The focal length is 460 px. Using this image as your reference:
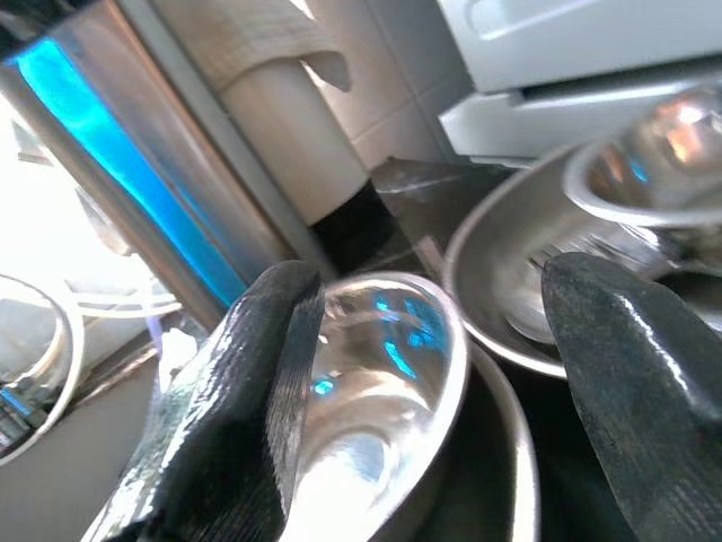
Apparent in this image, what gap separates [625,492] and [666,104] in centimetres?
18.7

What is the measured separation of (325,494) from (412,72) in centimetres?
49.7

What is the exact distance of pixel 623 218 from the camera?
152 millimetres

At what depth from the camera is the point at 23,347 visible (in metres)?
0.468

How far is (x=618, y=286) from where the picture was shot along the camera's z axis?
0.074 meters

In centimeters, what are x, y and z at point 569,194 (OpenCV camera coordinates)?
(8.4, -2.7, 17.9)

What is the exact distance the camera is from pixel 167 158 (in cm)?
26.8

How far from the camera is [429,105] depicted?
56.1cm

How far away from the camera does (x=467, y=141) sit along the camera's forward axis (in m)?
0.457

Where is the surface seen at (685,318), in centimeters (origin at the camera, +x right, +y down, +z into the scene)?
(4.8, 0.8, 6.6)

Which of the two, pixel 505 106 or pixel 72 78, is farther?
pixel 505 106

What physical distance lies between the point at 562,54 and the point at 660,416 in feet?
1.013

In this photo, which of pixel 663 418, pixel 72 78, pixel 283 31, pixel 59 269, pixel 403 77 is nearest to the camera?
pixel 663 418

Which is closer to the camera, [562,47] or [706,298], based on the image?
[706,298]

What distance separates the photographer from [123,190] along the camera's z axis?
0.271 meters

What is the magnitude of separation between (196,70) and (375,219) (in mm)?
191

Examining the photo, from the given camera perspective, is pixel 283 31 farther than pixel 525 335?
Yes

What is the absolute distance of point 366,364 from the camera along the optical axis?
19.3cm

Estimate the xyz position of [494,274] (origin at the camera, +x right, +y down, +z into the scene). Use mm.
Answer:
(65, 5, 214)

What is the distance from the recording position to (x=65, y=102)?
0.822ft

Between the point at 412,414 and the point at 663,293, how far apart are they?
0.388 ft

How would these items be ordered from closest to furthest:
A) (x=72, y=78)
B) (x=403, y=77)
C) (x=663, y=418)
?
(x=663, y=418)
(x=72, y=78)
(x=403, y=77)

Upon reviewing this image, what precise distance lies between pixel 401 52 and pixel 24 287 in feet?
1.577
